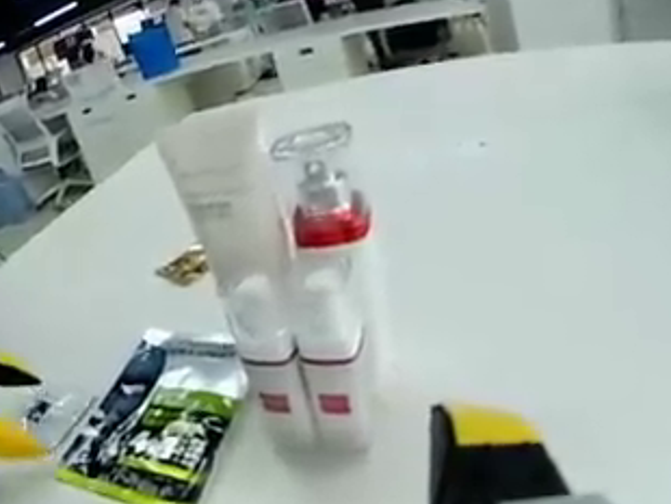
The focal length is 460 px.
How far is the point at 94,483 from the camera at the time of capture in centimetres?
23.6

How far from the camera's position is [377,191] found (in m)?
0.527

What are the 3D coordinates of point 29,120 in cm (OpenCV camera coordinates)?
(-230.4, -102.5, 280.6)

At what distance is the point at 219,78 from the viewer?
3.419 m

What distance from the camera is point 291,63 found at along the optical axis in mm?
2267

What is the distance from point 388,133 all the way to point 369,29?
77.16 inches

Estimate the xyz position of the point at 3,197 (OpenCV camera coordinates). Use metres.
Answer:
(-2.533, -0.399, 2.814)

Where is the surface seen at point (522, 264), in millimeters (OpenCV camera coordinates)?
(159, 13, 358)

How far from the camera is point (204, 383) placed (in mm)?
307

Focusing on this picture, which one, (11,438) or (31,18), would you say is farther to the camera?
(31,18)

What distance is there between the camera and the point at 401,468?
23.2 cm

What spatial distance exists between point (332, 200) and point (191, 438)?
0.580 ft

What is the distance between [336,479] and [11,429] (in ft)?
0.686

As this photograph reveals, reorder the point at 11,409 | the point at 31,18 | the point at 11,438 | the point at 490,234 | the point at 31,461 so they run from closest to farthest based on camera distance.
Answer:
the point at 11,438 → the point at 31,461 → the point at 11,409 → the point at 490,234 → the point at 31,18

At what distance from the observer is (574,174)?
0.459 m

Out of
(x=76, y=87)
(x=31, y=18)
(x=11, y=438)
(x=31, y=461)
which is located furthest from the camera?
(x=31, y=18)

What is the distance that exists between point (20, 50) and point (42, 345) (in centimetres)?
545.6

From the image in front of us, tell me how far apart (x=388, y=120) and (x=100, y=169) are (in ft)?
8.731

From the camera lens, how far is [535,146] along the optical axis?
1.772ft

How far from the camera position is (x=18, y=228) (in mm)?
2844

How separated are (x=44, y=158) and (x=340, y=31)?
2.441 meters

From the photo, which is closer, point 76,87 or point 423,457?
point 423,457

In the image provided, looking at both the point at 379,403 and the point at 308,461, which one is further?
the point at 379,403
